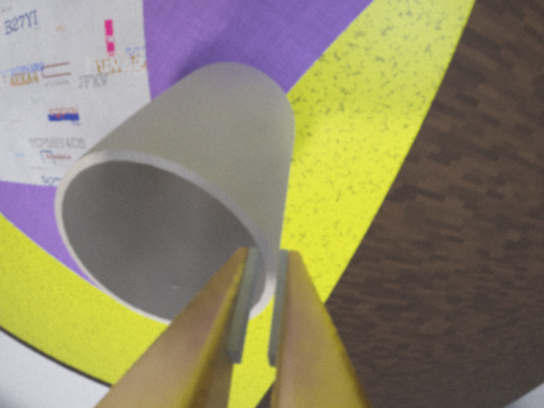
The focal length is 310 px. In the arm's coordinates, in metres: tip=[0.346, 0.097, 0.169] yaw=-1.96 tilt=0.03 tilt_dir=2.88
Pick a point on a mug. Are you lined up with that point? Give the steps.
Mug: at (168, 217)
Going straight down, the gripper lands at: (294, 109)
Error right in the picture ≈ -0.063 m
Error up in the picture ≈ -0.038 m
Picture right, in the arm's axes = (cos(yaw), sin(yaw)) = (cos(-1.96), sin(-1.96)) = (-0.379, -0.925)
Picture up, in the arm's axes = (-sin(yaw), cos(yaw)) = (0.925, -0.379)
Move = error right × picture right + error up × picture up = -0.063 × (-0.379, -0.925) + (-0.038) × (0.925, -0.379) = (-0.011, 0.073) m
Goal = tip + move = (0.346, 0.097) + (-0.011, 0.073) = (0.335, 0.170) m
Distance to move = √((-0.011)² + 0.073²) = 0.074 m
Lined up (within 0.02 m)? 0.074 ≥ 0.02, so no
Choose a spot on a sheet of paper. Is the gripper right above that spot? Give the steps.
Sheet of paper: at (53, 11)
Going straight down, the gripper lands at: (294, 109)
Error right in the picture ≈ -0.159 m
Error up in the picture ≈ 0.080 m
Picture right, in the arm's axes = (cos(yaw), sin(yaw)) = (cos(-1.96), sin(-1.96)) = (-0.379, -0.925)
Picture up, in the arm's axes = (-sin(yaw), cos(yaw)) = (0.925, -0.379)
Move = error right × picture right + error up × picture up = -0.159 × (-0.379, -0.925) + 0.080 × (0.925, -0.379) = (0.134, 0.117) m
Goal = tip + move = (0.346, 0.097) + (0.134, 0.117) = (0.480, 0.214) m
Distance to move = √(0.134² + 0.117²) = 0.178 m
Lined up (within 0.02 m)? 0.178 ≥ 0.02, so no
